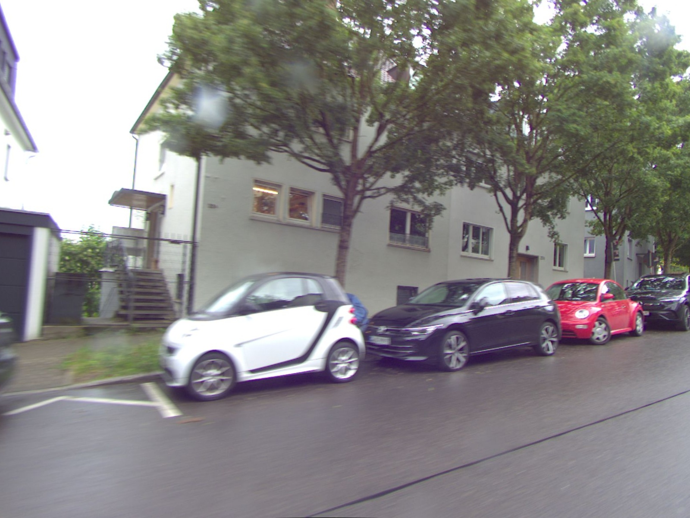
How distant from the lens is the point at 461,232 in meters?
21.0

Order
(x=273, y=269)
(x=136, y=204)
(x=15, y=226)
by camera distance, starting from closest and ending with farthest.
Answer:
1. (x=15, y=226)
2. (x=273, y=269)
3. (x=136, y=204)

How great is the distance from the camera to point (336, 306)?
5.97m

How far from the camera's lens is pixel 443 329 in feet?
22.4

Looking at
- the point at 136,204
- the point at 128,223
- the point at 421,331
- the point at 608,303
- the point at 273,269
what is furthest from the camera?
the point at 128,223

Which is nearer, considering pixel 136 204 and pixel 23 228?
pixel 23 228

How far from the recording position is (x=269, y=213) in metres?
12.3

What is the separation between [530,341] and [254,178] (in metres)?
8.05

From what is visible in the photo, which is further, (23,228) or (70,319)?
(70,319)

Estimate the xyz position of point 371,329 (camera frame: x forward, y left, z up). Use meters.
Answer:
(7.10, -0.44, -1.13)

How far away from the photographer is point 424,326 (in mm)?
6751

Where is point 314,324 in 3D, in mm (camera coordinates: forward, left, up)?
(5884, 428, -876)

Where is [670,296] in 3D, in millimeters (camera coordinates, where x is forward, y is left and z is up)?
(12561, -9354, -1048)

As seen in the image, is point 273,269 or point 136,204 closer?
point 273,269

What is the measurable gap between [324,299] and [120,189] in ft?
33.7

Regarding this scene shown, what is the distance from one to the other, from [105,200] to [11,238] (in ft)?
23.8

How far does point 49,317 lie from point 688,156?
59.8 ft

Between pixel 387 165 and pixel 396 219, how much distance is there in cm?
872

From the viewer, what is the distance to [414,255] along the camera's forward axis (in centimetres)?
1568

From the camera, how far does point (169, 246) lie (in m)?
13.0

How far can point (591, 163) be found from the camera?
46.3 feet

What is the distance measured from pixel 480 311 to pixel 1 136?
695 inches

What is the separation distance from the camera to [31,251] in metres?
8.91
